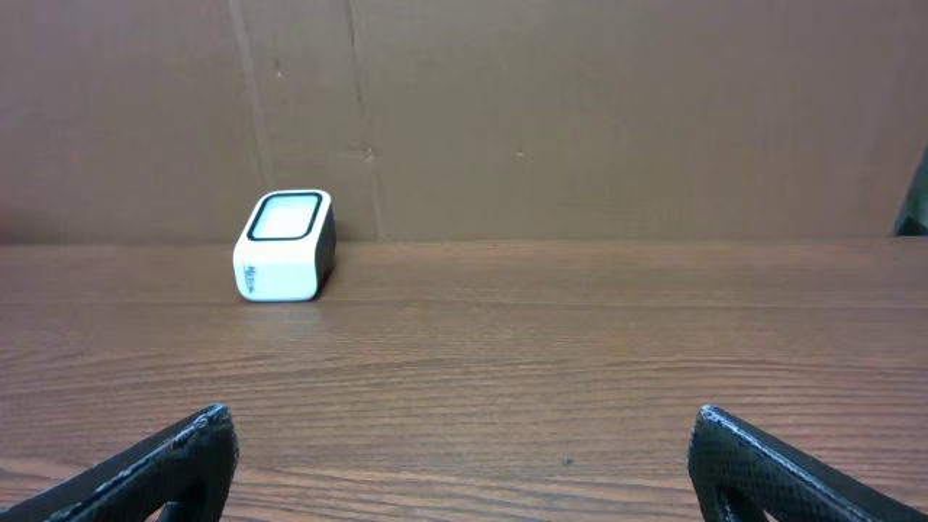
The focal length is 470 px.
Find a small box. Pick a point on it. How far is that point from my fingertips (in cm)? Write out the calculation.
Where the fingertips would meet: pixel (458, 431), depth ≈ 9.5 cm
Small box: pixel (284, 247), depth ≈ 49.7 cm
Ahead = object depth − fingertip depth = 49.7 − 9.5 = 40.2 cm
Right of the fingertips ≈ -18.5 cm
Down from the fingertips ≈ -4.7 cm
Straight-line distance = √(ahead² + right² + down²) = √(40.2² + (-18.5)² + (-4.7)²) = 44.5 cm
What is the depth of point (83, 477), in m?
0.064
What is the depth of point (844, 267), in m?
0.537
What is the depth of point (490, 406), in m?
0.359
